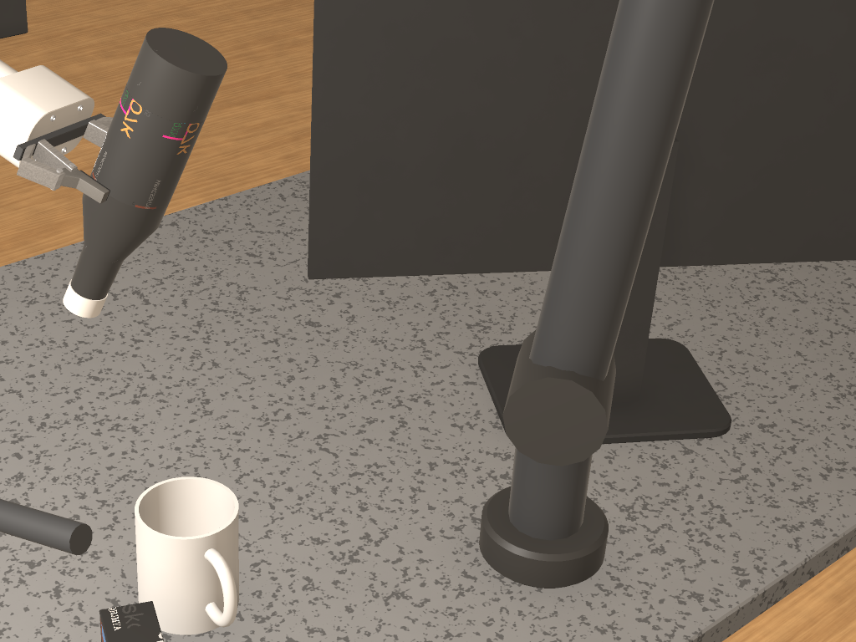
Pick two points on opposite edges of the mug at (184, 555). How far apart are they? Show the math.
Real size ≈ 7.6 cm
Edge pixels: (136, 555), (238, 555)
Apparent size = 238 − 136 = 102 px
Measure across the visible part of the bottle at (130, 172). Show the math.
Real size ≈ 5.9 cm
Edge pixels: (96, 159), (174, 190)
Apparent size = √((174 − 96)² + (190 − 159)²) = 84 px
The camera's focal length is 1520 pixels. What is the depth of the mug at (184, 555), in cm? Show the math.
Distance from the camera = focal length × real size ÷ apparent size = 1520 × 7.6 ÷ 102 = 113.3 cm
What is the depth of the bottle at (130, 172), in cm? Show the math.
Distance from the camera = focal length × real size ÷ apparent size = 1520 × 5.9 ÷ 84 = 106.8 cm
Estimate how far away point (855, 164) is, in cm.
140.3
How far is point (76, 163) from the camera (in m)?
3.46
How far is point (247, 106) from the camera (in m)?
3.81
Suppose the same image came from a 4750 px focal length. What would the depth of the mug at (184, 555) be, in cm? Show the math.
Distance from the camera = focal length × real size ÷ apparent size = 4750 × 7.6 ÷ 102 = 353.9 cm
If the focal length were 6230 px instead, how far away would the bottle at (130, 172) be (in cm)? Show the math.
Distance from the camera = focal length × real size ÷ apparent size = 6230 × 5.9 ÷ 84 = 437.6 cm
